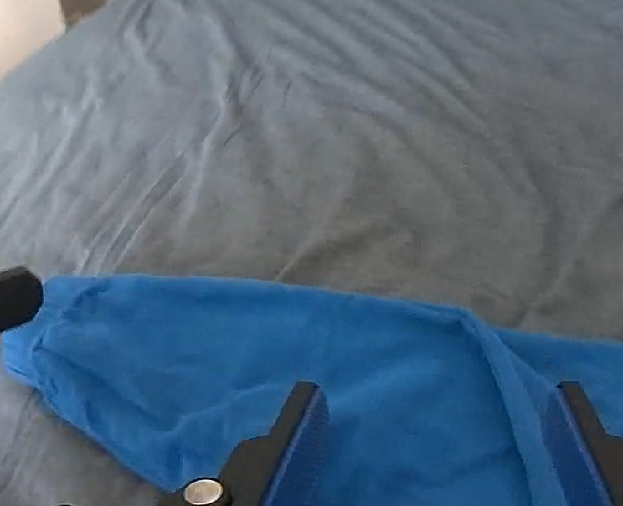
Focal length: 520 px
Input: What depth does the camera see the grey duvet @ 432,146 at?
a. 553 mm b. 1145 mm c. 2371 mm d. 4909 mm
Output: a.
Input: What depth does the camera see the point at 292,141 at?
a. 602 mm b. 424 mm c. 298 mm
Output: a.
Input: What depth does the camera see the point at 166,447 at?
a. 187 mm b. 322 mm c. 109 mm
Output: b.
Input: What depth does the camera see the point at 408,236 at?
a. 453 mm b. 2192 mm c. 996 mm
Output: a.
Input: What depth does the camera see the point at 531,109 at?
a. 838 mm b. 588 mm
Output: b.
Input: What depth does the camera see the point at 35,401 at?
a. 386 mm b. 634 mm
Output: a.
